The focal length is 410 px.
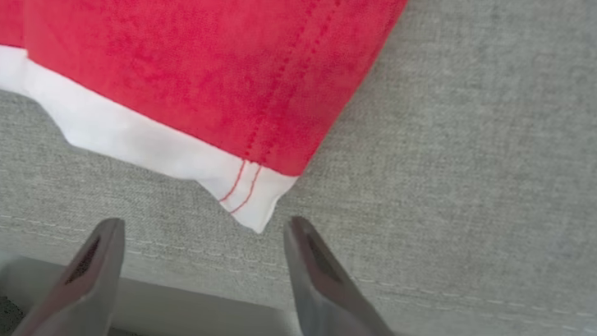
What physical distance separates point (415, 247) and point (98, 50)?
0.347 ft

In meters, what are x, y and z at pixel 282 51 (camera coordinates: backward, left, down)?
(-0.103, 0.004, -0.029)

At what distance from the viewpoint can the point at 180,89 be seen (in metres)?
0.104

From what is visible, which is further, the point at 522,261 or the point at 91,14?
the point at 522,261

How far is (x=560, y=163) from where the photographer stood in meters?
0.114

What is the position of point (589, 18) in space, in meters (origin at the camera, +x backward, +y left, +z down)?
(-0.104, -0.065, -0.034)

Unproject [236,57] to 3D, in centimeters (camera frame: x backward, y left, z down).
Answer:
(-10.3, 1.6, -2.8)

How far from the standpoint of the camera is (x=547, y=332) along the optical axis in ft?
0.461

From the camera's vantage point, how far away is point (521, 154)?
11.3cm

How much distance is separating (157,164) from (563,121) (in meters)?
0.103

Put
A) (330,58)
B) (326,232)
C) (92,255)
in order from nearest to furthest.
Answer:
(92,255), (330,58), (326,232)

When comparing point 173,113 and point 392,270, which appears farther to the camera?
point 392,270

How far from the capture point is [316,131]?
0.110 m

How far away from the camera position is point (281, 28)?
0.102 metres

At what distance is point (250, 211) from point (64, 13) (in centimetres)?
7.5

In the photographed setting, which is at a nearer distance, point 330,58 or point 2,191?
point 330,58

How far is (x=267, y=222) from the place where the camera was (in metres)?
0.121

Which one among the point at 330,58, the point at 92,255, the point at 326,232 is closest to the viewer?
the point at 92,255

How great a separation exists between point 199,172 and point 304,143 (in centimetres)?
3.0

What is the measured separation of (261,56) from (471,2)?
0.050 meters

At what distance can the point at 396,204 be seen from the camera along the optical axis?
120 millimetres

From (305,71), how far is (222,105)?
23mm

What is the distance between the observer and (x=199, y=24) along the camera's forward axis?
101 millimetres
